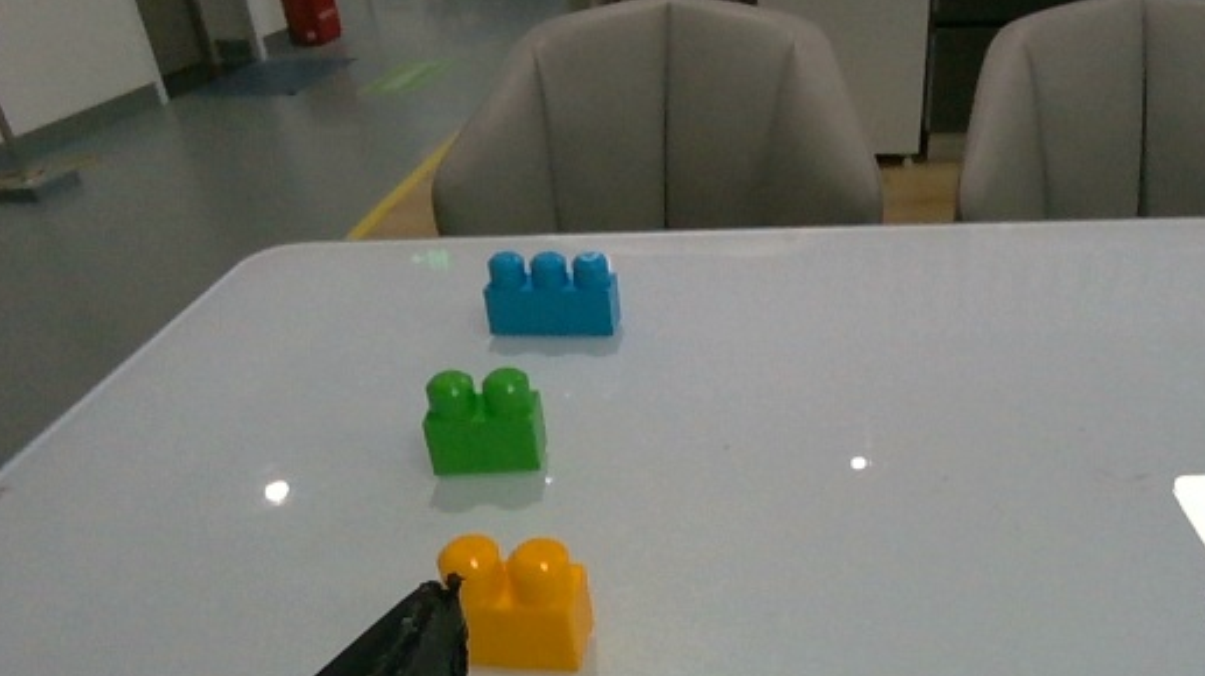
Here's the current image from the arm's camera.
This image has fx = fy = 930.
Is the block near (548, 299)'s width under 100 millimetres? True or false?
true
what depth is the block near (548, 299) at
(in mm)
The block near (548, 299) sits about 688 millimetres away.
